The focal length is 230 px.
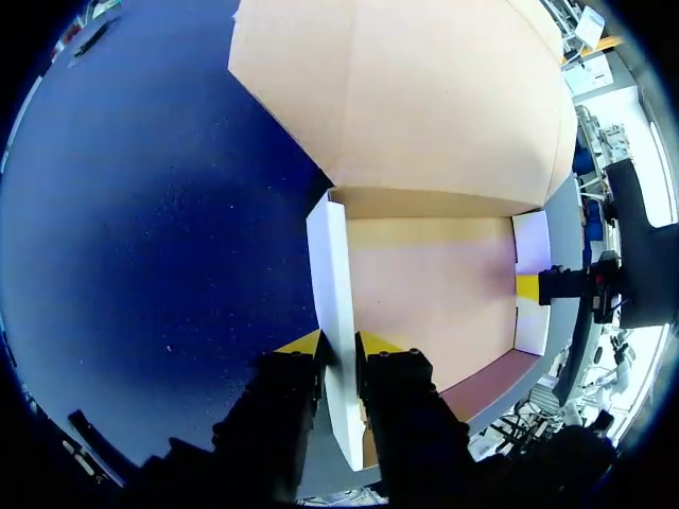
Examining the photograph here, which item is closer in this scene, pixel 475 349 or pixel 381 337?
pixel 381 337

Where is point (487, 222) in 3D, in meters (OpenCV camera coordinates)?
(0.117, -0.021, 0.151)

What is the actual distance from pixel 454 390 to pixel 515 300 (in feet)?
0.34

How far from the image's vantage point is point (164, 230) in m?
0.09

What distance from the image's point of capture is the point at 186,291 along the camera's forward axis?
0.09m

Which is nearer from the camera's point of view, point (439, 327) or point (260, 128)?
point (260, 128)

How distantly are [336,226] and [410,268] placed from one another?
0.06 m

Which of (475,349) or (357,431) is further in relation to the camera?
(475,349)

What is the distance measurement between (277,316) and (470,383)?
158 millimetres

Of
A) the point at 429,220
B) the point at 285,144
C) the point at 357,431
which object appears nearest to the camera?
the point at 357,431

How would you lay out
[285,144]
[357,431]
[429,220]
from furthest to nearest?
[429,220]
[285,144]
[357,431]

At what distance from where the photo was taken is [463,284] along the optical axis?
0.458ft

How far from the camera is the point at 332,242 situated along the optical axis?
0.08 meters

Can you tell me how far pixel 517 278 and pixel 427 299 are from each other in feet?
0.39

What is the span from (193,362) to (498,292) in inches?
8.73

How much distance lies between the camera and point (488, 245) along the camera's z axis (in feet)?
0.49

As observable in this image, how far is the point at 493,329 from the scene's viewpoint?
0.498ft

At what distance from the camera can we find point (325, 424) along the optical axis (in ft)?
0.36

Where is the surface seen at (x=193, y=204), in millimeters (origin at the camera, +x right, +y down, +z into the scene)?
(-74, -22, 93)

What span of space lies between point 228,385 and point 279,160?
0.408 ft

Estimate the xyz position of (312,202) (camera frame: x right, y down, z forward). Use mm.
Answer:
(-15, -24, 112)

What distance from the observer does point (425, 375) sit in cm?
6.6

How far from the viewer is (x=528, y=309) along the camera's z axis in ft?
0.48
